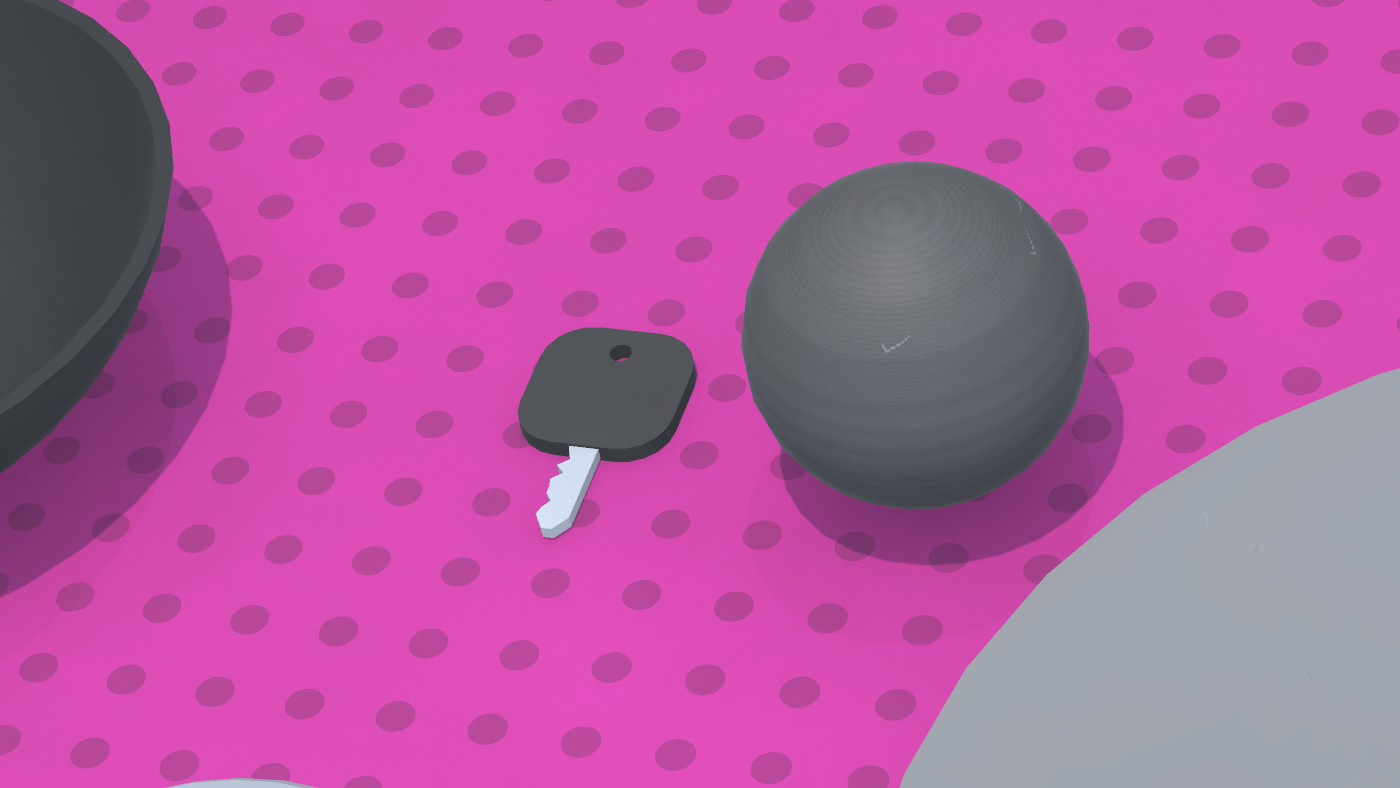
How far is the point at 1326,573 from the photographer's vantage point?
0.765 m

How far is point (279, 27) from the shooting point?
0.921m

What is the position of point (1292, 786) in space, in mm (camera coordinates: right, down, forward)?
(91, 60, 745)

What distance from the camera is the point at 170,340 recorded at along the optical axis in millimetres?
864

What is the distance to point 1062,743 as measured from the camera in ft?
2.442

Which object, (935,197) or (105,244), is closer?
(935,197)

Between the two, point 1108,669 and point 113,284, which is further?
point 113,284

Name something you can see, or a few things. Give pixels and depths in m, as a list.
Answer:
- ball (915, 335): 0.767 m

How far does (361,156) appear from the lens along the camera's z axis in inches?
35.09

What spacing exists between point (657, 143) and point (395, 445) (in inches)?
3.27

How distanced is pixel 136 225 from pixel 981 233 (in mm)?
161

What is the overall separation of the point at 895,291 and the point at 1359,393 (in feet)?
0.254

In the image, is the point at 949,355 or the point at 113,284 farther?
the point at 113,284

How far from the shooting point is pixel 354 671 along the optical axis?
31.53 inches

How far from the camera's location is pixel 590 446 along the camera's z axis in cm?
82.5

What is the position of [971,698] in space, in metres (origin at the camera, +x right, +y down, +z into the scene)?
(0.042, 0.047, 0.746)

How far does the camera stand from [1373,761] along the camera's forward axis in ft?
2.455

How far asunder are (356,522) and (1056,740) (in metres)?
0.142
